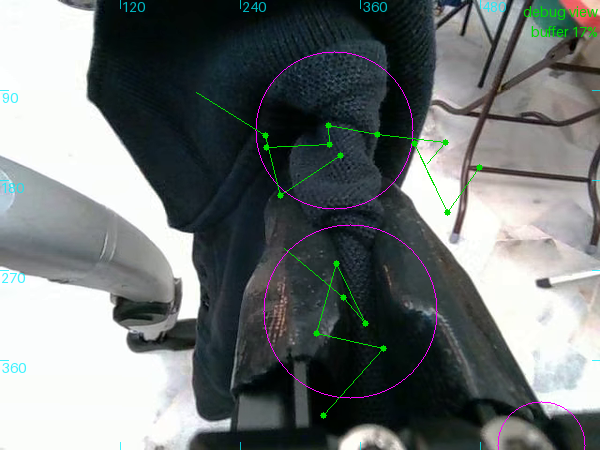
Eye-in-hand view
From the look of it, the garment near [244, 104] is 88 mm from the camera.
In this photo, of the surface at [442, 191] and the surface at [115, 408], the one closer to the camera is the surface at [115, 408].
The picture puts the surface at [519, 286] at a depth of 1011 mm.
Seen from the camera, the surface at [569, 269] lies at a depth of 1059 mm.
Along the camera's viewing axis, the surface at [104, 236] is 379 mm out.
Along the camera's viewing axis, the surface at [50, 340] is 828 mm out.
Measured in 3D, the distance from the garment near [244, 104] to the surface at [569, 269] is 1250 mm.
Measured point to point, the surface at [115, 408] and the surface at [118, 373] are 68 mm apart.
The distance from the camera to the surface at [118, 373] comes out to 806 mm.
